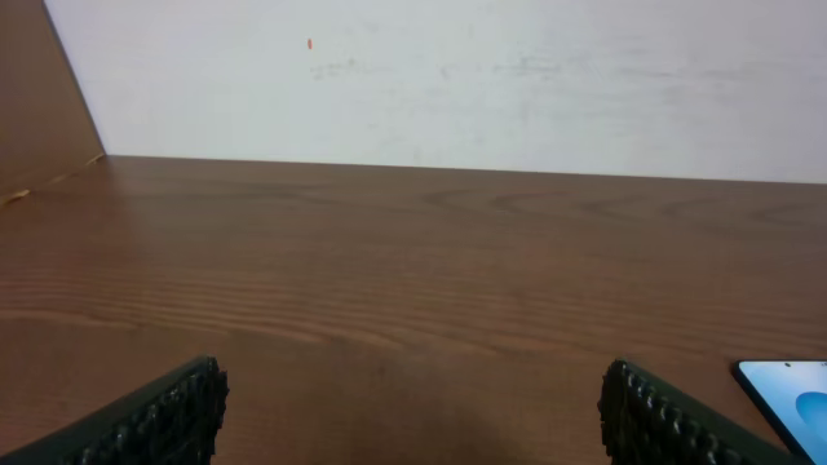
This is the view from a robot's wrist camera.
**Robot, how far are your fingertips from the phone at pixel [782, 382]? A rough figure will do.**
13 inches

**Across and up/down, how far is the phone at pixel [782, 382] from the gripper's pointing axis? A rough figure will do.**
right by 10 inches, down by 6 inches

